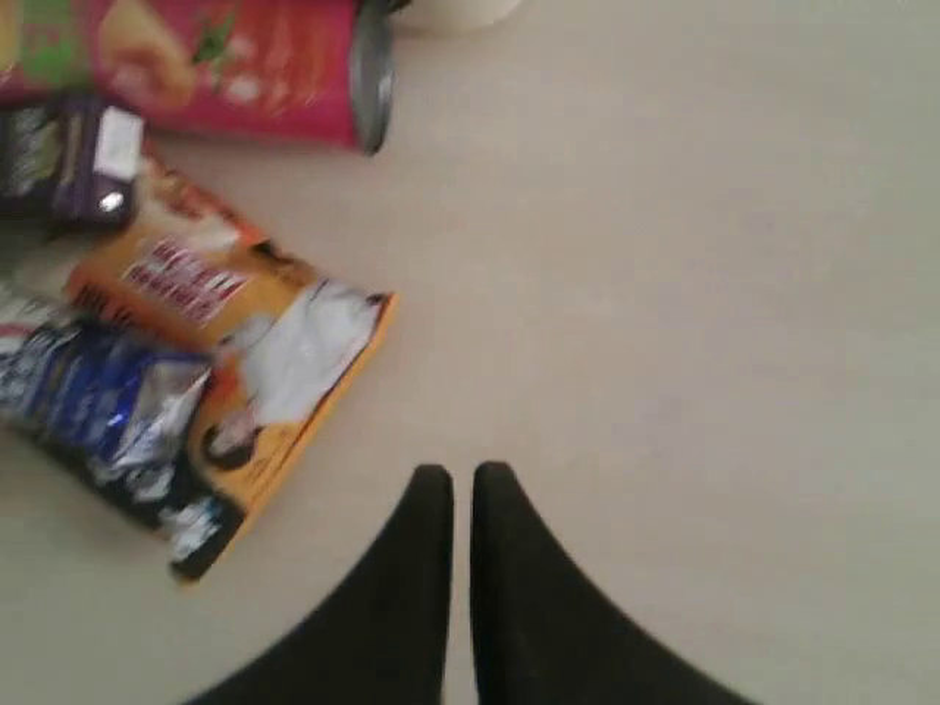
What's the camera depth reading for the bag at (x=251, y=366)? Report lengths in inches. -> Roughly 11.4 in.
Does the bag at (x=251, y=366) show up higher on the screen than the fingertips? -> Yes.
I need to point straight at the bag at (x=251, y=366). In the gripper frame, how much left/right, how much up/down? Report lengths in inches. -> It's 3.3 in left and 1.8 in down.
